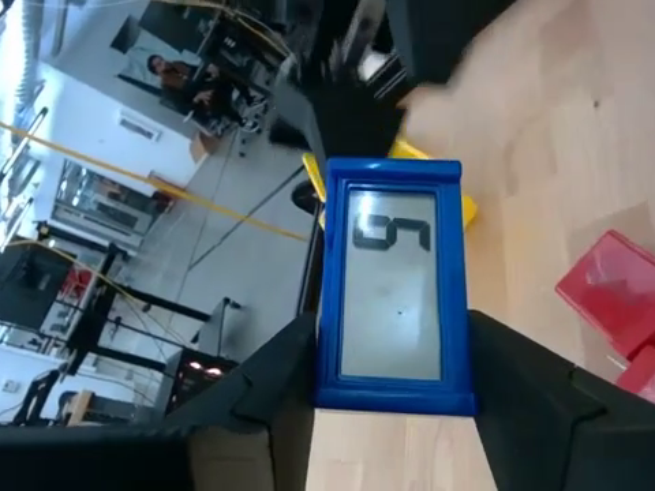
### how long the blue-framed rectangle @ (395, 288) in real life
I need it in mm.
57 mm

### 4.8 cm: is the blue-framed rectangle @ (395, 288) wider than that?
no

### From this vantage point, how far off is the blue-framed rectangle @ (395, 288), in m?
0.098 m

